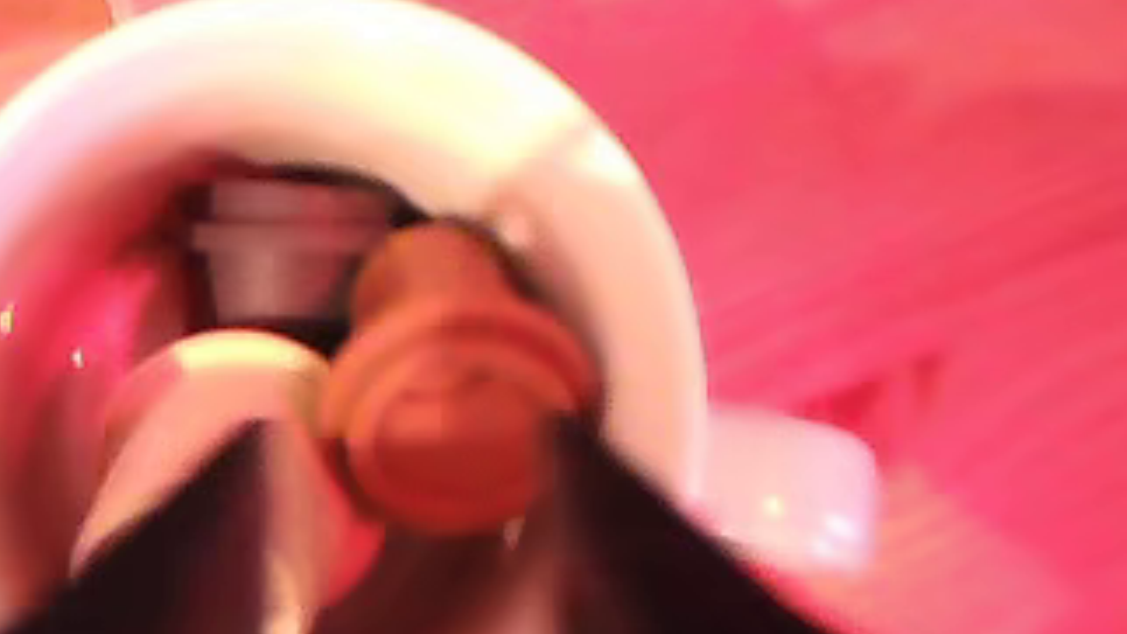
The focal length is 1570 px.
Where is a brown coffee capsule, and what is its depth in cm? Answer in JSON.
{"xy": [442, 390], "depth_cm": 17.2}
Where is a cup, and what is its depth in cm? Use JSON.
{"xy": [285, 75], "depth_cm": 17.3}
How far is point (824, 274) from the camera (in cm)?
24.6
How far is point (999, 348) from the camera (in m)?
0.245
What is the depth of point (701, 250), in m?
0.245
